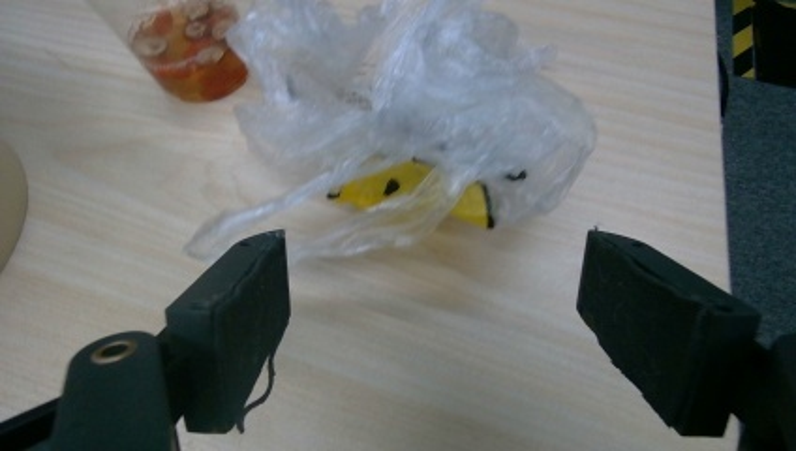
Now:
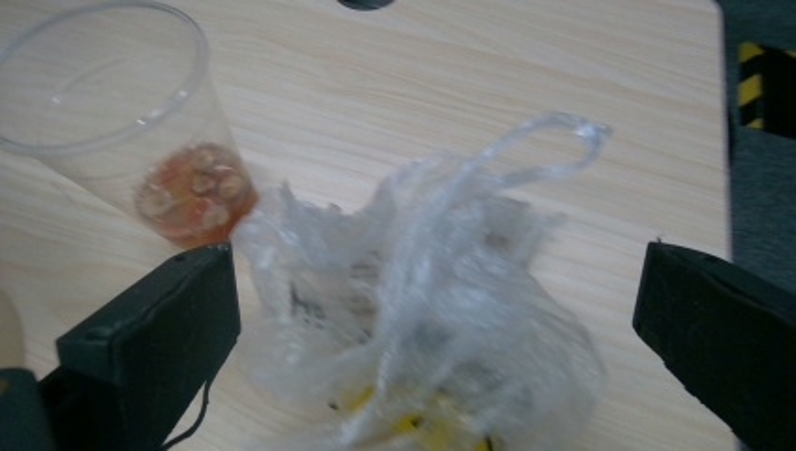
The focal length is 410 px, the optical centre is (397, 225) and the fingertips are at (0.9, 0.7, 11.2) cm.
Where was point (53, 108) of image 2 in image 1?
out of view
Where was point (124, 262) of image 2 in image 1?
[122, 113]
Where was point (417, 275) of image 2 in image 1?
[409, 60]
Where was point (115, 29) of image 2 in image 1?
out of view
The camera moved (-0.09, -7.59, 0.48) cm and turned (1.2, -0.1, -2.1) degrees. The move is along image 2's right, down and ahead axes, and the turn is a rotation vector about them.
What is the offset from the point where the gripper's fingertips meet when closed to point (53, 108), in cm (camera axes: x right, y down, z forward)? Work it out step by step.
Match in image 1: out of view, so can't triangulate
Depth by eye ≈ 15.0 cm
Right of the camera = (x − centre x) × depth ÷ focal length = (53 − 397) × 15.0 ÷ 410 = -12.6 cm
Down from the camera = (y − centre y) × depth ÷ focal length = (108 − 225) × 15.0 ÷ 410 = -4.3 cm
Offset = (right, down, depth) − fingertips = (-12.6, -4.3, 15.0) − (0.9, 0.7, 11.2) = (-13.5, -5.0, 3.8) cm
Is that point where the fingertips would close? no
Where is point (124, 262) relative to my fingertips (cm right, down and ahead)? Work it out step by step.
Match in image 1: (122, 113)
Lens distortion: small
With the camera's turn undone = (122, 113) rotated by (-1.2, 0.1, 2.1) degrees = (129, 112)
Disparity in y = 112 − 262 = -150 px
Pixels from centre = 112 − 225 = -113 px
Depth = (focal length × move down − pixels from centre × move ahead) ÷ disparity = (410 × (-7.59) − (-113) × 0.48) ÷ (-150) = (-3111.9 − (-54.24)) ÷ (-150) = -3057.66 ÷ (-150) = 20.4 cm
Right of the camera = (x − centre x) × depth ÷ focal length = (124 − 397) × 20.4 ÷ 410 = -13.6 cm
Down from the camera = (y − centre y) × depth ÷ focal length = (262 − 225) × 20.4 ÷ 410 = 1.8 cm
Offset = (right, down, depth) − fingertips = (-13.6, 1.8, 20.4) − (0.9, 0.7, 11.2) = (-14.5, 1.1, 9.2) cm
Is that point where the fingertips would close? no
